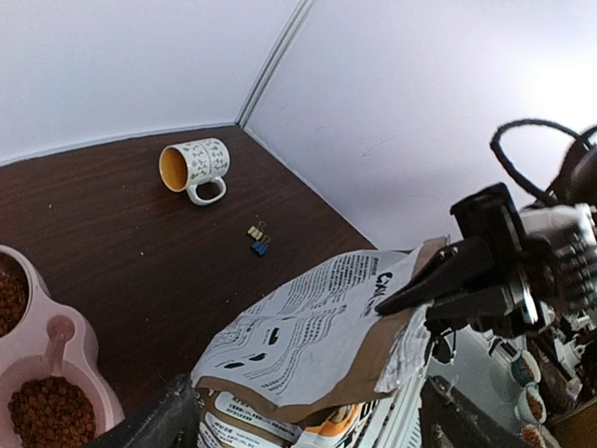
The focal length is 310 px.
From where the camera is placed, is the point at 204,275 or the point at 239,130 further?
the point at 239,130

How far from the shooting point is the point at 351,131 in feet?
2.64

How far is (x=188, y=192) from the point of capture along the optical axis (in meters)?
0.55

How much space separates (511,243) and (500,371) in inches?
30.41

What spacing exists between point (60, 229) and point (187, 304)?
0.23 metres

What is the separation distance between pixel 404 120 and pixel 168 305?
66.6 cm

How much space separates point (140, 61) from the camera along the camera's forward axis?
0.51 m

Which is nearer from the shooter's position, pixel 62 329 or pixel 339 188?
pixel 62 329

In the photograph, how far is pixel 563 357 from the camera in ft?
3.14

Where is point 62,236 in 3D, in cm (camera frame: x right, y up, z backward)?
(-35.9, -0.5, -36.8)

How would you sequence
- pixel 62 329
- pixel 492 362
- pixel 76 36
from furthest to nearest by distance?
1. pixel 492 362
2. pixel 76 36
3. pixel 62 329

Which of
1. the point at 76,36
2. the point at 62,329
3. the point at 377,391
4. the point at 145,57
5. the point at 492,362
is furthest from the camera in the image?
the point at 492,362

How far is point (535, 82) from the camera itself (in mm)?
535

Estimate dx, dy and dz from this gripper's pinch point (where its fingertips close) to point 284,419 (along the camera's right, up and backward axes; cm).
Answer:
(-1.3, -4.9, -5.9)

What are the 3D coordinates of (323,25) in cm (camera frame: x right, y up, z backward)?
(4.5, 56.9, -73.4)

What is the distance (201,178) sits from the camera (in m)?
0.56

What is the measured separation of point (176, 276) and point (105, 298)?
0.380 feet

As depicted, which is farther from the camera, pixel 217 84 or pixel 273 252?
pixel 217 84

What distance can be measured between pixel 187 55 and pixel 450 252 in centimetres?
67.9

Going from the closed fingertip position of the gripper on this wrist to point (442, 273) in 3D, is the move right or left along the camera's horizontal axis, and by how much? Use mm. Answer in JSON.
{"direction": "right", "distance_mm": 77}

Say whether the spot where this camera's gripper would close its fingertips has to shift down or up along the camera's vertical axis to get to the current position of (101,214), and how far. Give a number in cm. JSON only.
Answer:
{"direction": "up", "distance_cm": 8.4}

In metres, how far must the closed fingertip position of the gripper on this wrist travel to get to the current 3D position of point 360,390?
0.05

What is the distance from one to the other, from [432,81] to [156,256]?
701mm

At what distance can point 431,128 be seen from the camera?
70.0 cm

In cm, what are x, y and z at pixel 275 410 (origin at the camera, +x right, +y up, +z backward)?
(-1.8, -10.2, -16.1)

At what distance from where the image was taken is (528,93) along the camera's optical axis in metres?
0.55

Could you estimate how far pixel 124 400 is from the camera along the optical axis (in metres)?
0.28
